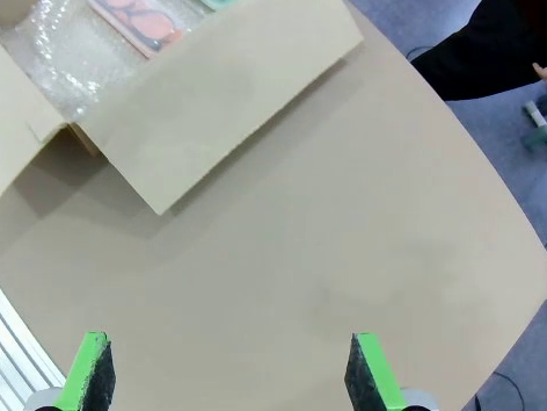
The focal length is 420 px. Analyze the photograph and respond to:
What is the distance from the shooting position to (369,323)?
476 millimetres

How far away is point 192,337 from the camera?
43.9cm

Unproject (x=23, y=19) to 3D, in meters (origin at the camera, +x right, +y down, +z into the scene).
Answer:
(-0.309, -0.245, 0.430)

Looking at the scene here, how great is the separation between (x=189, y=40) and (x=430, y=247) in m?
0.37

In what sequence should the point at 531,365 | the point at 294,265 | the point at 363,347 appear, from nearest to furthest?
the point at 363,347 < the point at 294,265 < the point at 531,365

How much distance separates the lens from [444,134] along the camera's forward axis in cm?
54.4

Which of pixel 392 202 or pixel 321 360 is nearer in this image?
pixel 321 360

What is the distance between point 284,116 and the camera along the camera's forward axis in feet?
1.65

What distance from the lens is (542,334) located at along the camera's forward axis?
1.46 metres

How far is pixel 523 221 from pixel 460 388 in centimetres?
25.6

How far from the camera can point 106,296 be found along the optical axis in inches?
16.97

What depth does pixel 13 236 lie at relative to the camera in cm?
42.4

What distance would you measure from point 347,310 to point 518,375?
4.662 feet

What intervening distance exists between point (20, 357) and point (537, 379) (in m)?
1.82

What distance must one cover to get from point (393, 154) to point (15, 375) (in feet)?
2.10

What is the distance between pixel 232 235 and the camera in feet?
1.53

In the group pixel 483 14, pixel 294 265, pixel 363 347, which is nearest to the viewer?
pixel 363 347

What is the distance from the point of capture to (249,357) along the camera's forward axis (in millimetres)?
445

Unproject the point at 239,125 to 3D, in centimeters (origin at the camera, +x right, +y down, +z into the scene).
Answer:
(-3.2, -7.7, 40.2)

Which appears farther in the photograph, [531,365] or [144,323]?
[531,365]

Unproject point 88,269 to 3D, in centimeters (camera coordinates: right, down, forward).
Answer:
(-20.6, 7.0, 43.3)

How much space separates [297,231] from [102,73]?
0.955ft
